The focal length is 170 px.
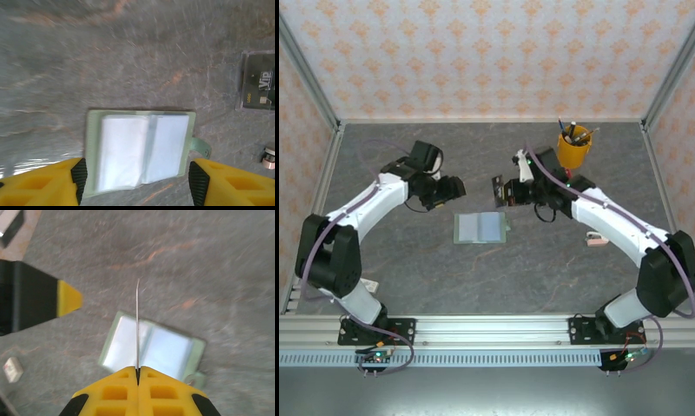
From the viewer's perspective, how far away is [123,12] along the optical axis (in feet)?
0.59

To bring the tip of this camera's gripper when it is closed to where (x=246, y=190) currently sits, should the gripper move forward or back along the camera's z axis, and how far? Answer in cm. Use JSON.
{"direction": "back", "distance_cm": 3.5}

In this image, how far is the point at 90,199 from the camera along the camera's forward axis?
0.676 feet

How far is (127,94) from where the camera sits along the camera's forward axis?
0.660 ft

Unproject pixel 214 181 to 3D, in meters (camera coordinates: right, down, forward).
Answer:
(0.031, 0.030, 0.065)

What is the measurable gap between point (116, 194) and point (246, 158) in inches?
11.65

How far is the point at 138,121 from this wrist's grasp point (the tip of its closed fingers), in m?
0.11

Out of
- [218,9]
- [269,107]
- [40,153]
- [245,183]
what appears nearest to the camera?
[245,183]

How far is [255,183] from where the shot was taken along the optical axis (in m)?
0.06

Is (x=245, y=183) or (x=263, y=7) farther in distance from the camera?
(x=263, y=7)

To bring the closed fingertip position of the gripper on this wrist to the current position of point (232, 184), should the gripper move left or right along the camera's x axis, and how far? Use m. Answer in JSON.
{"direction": "right", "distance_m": 0.039}

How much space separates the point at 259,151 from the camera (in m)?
0.38

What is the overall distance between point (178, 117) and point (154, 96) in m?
0.04

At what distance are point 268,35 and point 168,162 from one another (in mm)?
295

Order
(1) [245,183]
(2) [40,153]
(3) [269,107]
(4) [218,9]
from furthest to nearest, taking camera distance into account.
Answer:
(3) [269,107]
(4) [218,9]
(2) [40,153]
(1) [245,183]

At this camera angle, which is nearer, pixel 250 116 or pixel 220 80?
pixel 220 80

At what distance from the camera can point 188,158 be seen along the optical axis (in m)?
0.27

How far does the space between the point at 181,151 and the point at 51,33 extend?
0.737 feet

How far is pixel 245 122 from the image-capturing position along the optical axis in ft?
1.08

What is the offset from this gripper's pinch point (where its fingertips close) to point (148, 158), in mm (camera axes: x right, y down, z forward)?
(16, 38, 130)

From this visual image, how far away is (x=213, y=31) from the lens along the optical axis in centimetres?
24.5

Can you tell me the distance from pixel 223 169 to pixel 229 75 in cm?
24.9

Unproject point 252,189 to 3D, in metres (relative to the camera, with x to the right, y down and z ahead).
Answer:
(0.045, 0.033, 0.064)

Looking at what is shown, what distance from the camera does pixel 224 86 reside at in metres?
0.28

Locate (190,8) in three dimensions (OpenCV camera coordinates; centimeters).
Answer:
(7.2, -12.4, 21.8)

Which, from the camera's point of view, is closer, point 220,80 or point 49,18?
point 49,18

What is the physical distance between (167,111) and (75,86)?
0.412ft
